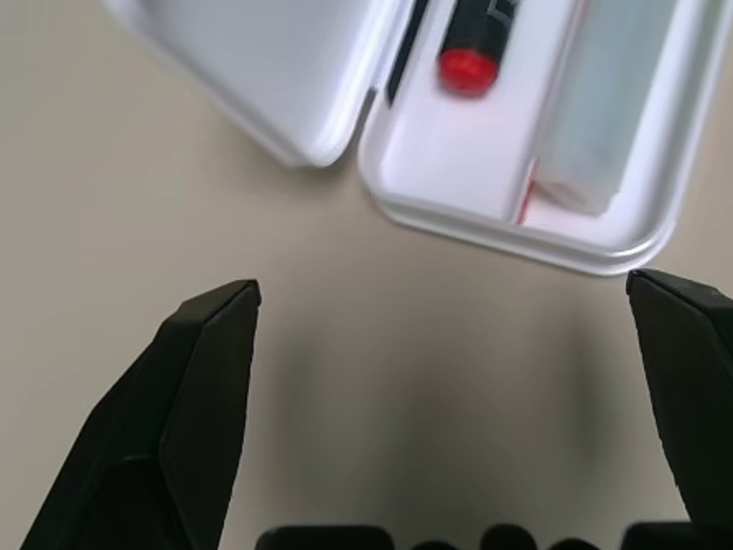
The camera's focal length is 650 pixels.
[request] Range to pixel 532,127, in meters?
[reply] 0.183 m.
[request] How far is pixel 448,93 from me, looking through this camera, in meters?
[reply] 0.192 m.
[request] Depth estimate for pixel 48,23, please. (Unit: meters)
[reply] 0.238 m.
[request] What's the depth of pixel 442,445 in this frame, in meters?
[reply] 0.171 m.
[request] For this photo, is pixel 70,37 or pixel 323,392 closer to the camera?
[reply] Pixel 323,392.
